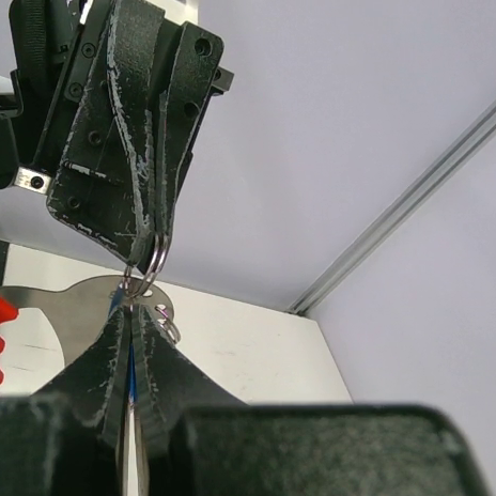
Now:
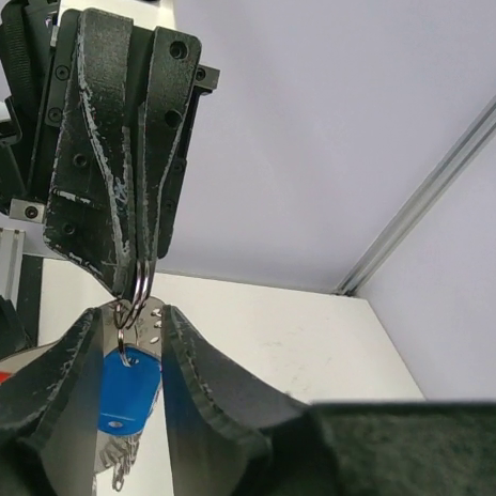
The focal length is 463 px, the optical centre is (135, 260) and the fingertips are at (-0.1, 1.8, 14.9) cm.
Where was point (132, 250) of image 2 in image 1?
[151, 223]
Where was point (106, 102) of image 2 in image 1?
[132, 84]
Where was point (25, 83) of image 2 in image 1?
[37, 58]
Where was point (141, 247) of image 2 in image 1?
[159, 222]
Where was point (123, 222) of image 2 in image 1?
[144, 197]
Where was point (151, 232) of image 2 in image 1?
[168, 210]
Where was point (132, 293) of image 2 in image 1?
[146, 265]
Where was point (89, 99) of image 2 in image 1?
[116, 79]
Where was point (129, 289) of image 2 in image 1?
[145, 260]
